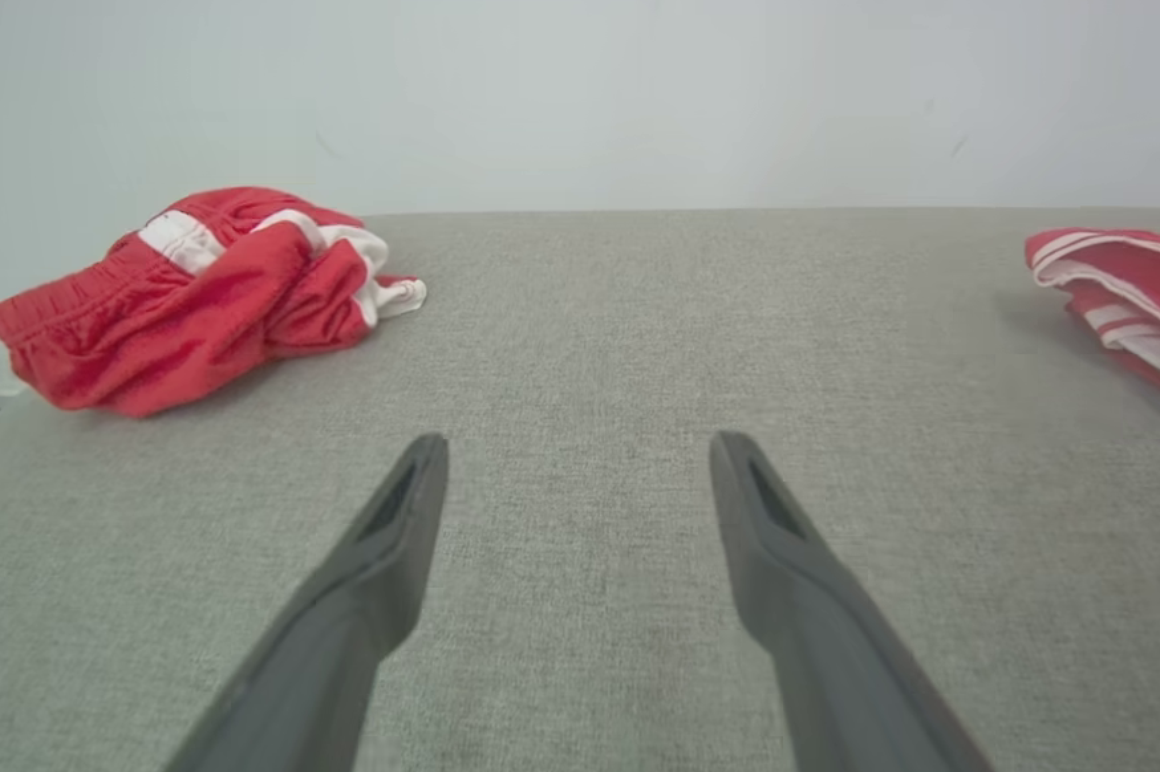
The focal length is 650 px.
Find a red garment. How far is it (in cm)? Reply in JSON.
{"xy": [236, 285], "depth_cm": 26.4}
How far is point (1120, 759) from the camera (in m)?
0.152
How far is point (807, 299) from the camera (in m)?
0.306
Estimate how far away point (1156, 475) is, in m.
0.210
